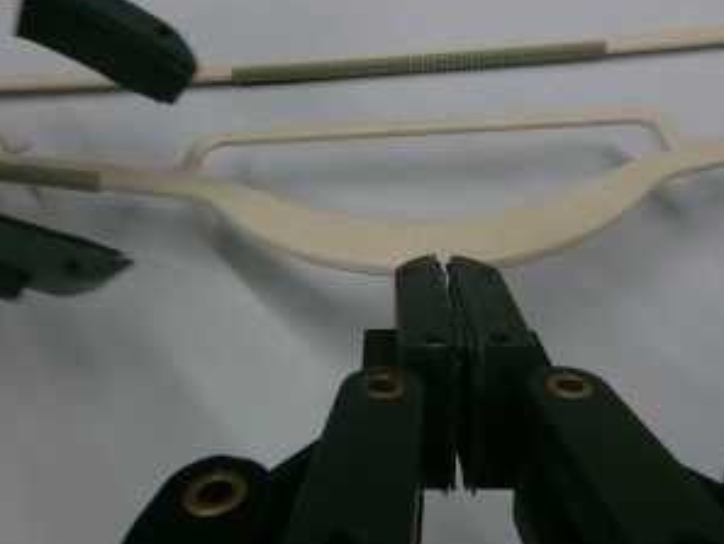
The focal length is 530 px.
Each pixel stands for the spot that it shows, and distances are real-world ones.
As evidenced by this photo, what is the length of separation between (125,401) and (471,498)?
10.0 centimetres

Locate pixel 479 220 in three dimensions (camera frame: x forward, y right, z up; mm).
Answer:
(123, 28, 12)

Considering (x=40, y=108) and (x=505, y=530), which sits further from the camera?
(x=40, y=108)

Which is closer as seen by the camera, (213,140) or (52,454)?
(52,454)

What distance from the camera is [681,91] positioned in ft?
0.61

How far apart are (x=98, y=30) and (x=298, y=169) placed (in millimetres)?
75

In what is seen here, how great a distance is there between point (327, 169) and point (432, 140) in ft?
0.13

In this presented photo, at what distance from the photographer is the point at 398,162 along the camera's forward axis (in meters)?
0.19

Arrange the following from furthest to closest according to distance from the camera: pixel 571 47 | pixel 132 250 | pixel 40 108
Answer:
pixel 40 108 → pixel 571 47 → pixel 132 250

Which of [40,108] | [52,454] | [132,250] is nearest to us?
[52,454]

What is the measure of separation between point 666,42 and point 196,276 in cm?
19.7

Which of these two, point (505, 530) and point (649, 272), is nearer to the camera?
point (505, 530)

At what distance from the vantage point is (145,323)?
0.17m

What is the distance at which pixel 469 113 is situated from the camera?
0.20m

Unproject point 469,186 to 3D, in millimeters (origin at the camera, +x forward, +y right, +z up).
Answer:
(178, 37, 29)

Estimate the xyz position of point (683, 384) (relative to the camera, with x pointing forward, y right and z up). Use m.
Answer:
(0.137, 0.087, -0.030)

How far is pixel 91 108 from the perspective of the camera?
222mm

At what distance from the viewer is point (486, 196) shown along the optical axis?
175mm

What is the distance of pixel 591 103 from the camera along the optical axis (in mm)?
189

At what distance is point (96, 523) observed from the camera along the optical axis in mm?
141

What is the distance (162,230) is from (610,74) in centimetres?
17.5

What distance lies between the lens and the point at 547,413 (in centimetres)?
6.4

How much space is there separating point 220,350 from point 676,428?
0.419 ft
